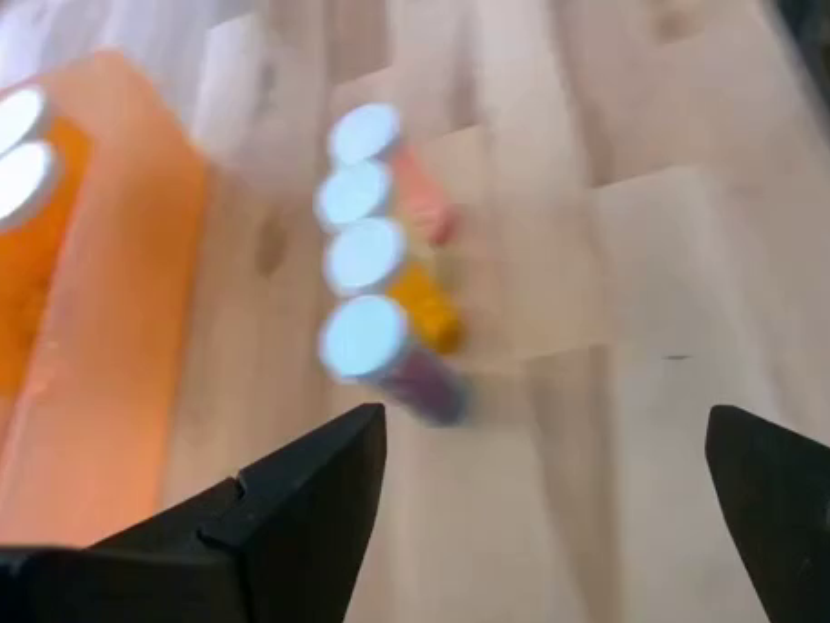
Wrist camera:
Which way is the small orange white-capped medicine bottle at (365, 137), left or right of the gripper jaws?
left

What is the two-direction offset between the gripper axis and the white cap at (15, 187)?
left by 22.6 cm, then up by 2.8 cm

Along the approach direction, how far must the gripper still advance to reach the small orange white-capped medicine bottle at (365, 137)?
12.9 cm

up or down, end-effector frame, gripper line to the small orange white-capped medicine bottle at (365, 137), how far
up by 4.9 cm

What is the forward (approach-axis) distance from the jaw tips to the white cap at (15, 187)?
16.5 cm

